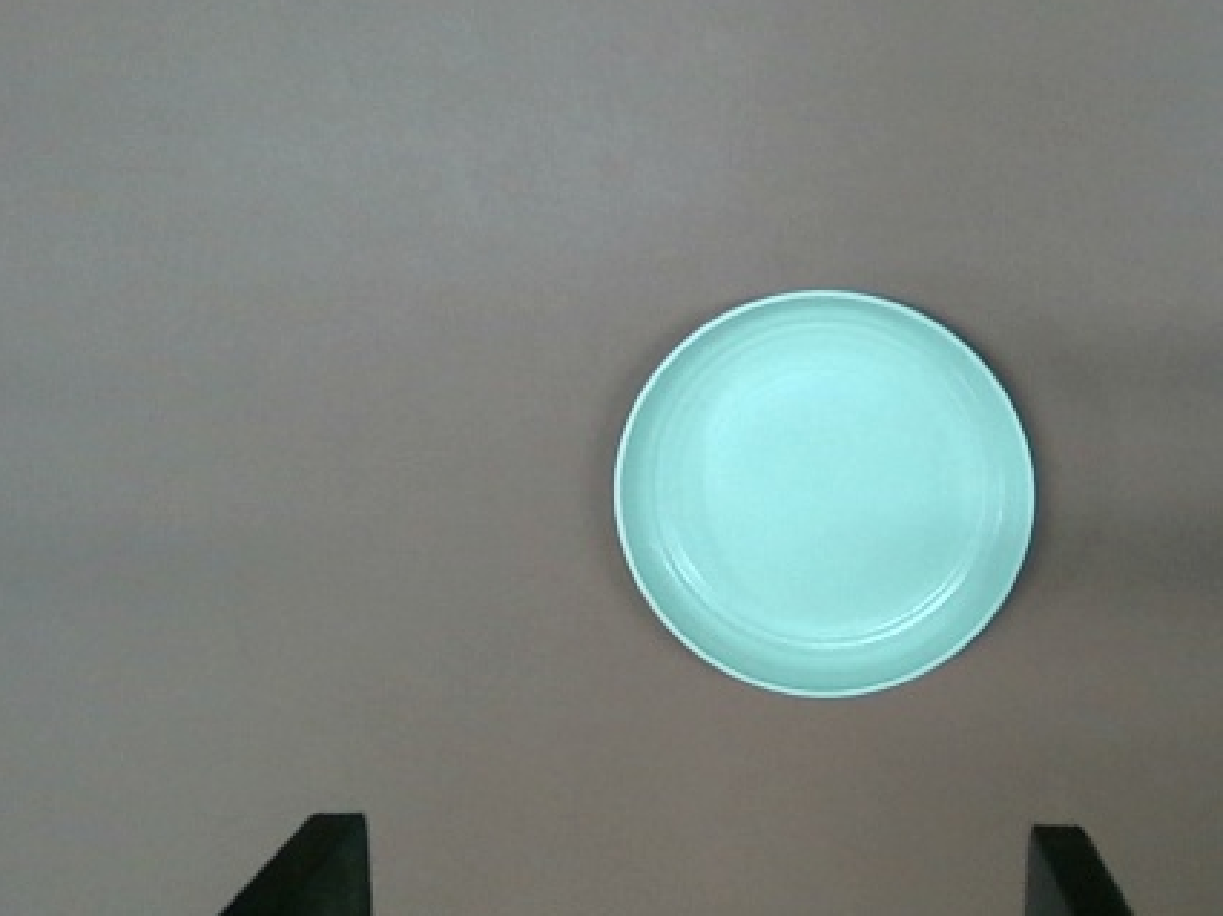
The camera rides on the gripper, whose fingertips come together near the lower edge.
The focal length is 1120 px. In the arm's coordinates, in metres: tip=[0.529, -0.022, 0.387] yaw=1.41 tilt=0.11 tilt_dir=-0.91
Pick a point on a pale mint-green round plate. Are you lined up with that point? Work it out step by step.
Pale mint-green round plate: pixel (825, 460)
Spot straight below the gripper: (812, 448)
Error right in the image ≈ 0.006 m
Error up in the image ≈ -0.006 m
Image right, in the arm's axes = (cos(yaw), sin(yaw)) = (cos(1.41), sin(1.41)) = (0.160, 0.987)
Image up, in the arm's axes = (-sin(yaw), cos(yaw)) = (-0.987, 0.160)
Move = error right * image right + error up * image up = 0.006 * (0.160, 0.987) + (-0.006) * (-0.987, 0.160) = (0.007, 0.005) m
Target = tip + move = (0.529, -0.022) + (0.007, 0.005) = (0.536, -0.017) m
Distance to move = sqrt(0.007^2 + 0.005^2) = 0.009 m
Lined up (within 0.02 m)? 0.009 < 0.02, so yes
